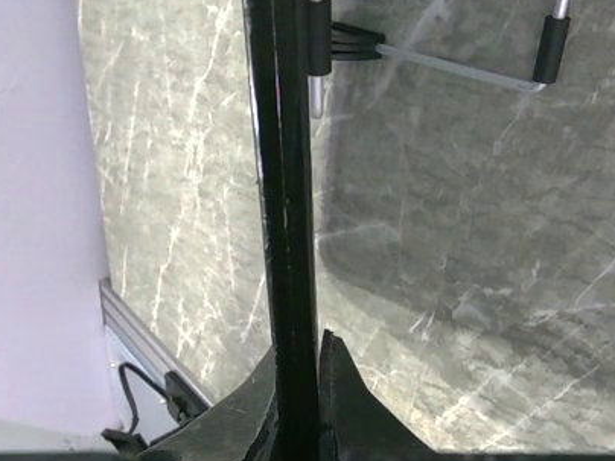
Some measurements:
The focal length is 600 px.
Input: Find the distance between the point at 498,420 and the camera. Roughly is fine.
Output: Somewhere near 13 inches.
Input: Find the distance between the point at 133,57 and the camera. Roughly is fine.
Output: Somewhere near 22 inches.
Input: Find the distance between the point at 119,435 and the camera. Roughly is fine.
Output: Somewhere near 24 inches.
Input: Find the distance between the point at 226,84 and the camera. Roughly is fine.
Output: Somewhere near 18 inches.
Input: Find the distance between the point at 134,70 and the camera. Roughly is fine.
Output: Somewhere near 23 inches.
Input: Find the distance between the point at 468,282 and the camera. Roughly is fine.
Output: Somewhere near 13 inches.
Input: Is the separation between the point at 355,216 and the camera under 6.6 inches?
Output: No.
